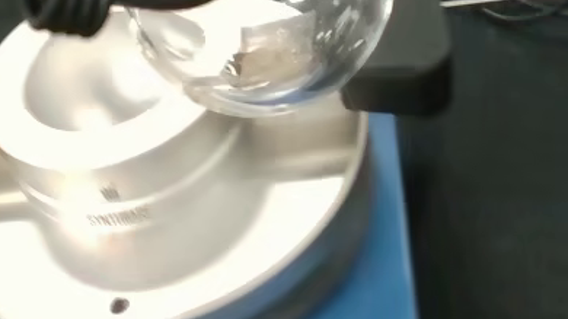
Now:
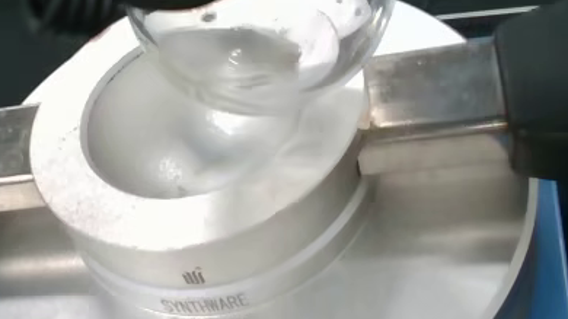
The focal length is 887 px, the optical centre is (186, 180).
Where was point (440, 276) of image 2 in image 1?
[296, 188]
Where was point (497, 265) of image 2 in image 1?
[337, 176]
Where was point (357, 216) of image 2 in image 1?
[234, 147]
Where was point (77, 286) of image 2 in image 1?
[20, 213]
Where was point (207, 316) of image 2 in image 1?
[122, 227]
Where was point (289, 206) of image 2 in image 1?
[180, 133]
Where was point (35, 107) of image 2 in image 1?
out of view
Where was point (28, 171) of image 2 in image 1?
out of view
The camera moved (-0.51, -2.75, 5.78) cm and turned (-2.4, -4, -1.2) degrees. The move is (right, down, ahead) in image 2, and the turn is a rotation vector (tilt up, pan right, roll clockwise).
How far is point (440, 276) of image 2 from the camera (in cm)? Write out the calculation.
Same point in image 1: (296, 188)
Lens distortion: small
Without the rotation = (296, 188) rotated by (2.4, 4, 1.2) degrees = (360, 154)
Disparity in y = 154 - 276 = -122 px
Pixels from centre = 154 - 180 = -26 px
Depth = (focal length × move down - pixels from centre × move ahead) / disparity = (887 × (-2.75) - (-26) × 5.78) / (-122) = (-2439.25 - (-150.28)) / (-122) = -2288.97 / (-122) = 18.8 cm
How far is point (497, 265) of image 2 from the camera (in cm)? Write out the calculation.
Same point in image 1: (337, 176)
Lens distortion: small
Without the rotation = (337, 176) rotated by (2.4, 4, 1.2) degrees = (402, 142)
Disparity in y = 142 - 265 = -123 px
Pixels from centre = 142 - 180 = -38 px
Depth = (focal length × move down - pixels from centre × move ahead) / disparity = (887 × (-2.75) - (-38) × 5.78) / (-123) = (-2439.25 - (-219.64)) / (-123) = -2219.61 / (-123) = 18.0 cm
